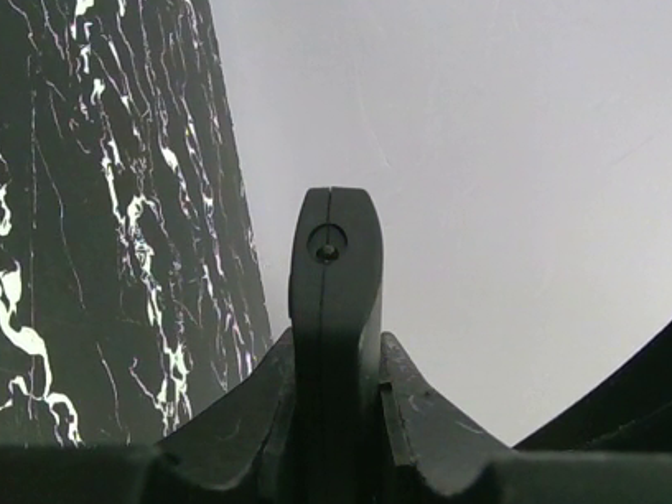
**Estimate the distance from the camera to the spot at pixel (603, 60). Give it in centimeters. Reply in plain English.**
66.2 centimetres from the camera.

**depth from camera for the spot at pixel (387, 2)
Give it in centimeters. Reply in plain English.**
It's roughly 67.0 centimetres from the lens.

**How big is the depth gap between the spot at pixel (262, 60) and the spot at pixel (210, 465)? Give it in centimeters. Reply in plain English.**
The spot at pixel (262, 60) is farther by 62.2 centimetres.

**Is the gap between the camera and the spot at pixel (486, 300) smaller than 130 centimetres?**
yes

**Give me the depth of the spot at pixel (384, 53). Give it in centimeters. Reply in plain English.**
Its depth is about 68.3 centimetres.

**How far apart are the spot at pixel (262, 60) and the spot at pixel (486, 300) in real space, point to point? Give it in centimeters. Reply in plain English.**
Just about 36.9 centimetres.

